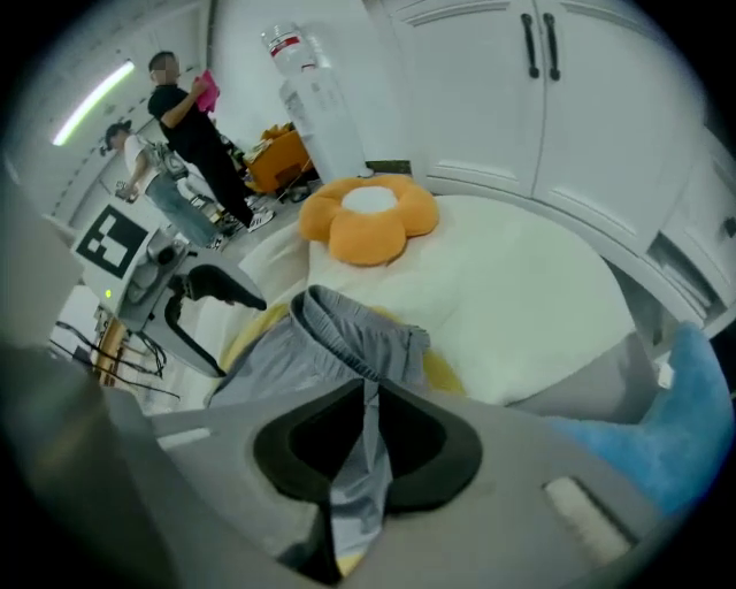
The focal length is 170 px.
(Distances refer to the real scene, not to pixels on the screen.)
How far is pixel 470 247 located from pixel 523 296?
0.118 m

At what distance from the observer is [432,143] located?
348 millimetres

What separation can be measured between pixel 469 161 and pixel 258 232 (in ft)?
4.757

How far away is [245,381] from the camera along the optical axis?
18.3 cm

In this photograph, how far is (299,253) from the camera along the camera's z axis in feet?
1.234

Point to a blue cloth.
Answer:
[679,426]

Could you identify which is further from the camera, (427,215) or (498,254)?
(427,215)

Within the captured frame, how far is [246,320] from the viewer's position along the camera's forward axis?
0.944 feet

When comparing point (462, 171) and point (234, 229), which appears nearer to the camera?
point (462, 171)

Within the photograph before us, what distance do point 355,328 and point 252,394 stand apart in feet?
0.501

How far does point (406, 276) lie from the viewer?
0.280 m

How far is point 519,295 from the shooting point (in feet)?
0.637

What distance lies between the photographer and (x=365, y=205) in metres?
0.329

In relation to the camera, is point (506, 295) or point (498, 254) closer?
point (506, 295)

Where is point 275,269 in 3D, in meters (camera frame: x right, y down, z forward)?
(-0.192, -0.053, 0.339)

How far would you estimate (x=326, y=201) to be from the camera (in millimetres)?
337

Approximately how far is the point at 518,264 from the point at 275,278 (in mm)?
436

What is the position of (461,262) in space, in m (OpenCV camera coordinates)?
(0.152, -0.052, 0.257)
